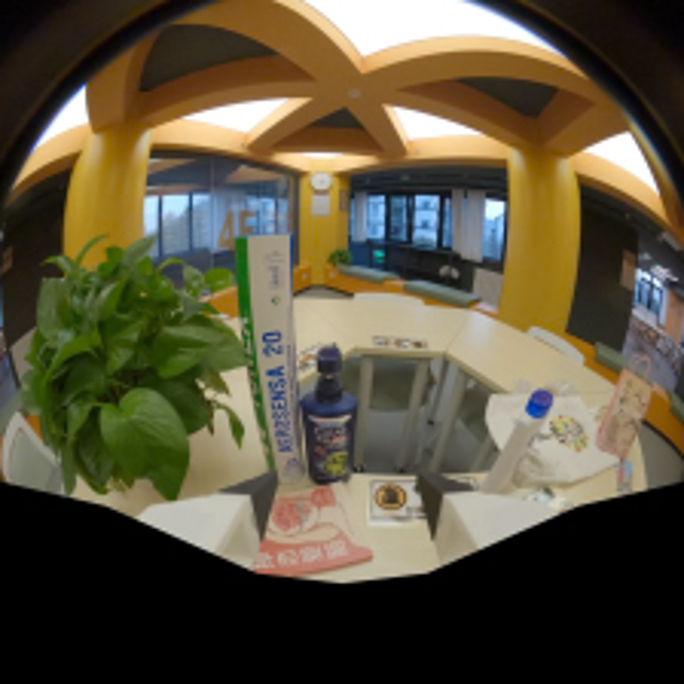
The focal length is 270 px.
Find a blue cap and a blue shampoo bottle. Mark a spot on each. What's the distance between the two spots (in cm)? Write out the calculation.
Blue cap: at (538, 401), depth ≈ 29.5 cm
Blue shampoo bottle: at (328, 413), depth ≈ 34.5 cm
Gap in the image plane ≈ 29.7 cm
Depth gap = 34.5 - 29.5 = 5.0 cm
Distance = √(gap in the image plane² + depth gap²) = √(29.7² + 5.0²) = 30.1 cm
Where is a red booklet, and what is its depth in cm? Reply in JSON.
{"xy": [309, 529], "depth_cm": 31.8}
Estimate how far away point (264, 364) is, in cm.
32.0
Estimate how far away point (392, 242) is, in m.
5.606
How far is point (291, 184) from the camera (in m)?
4.118
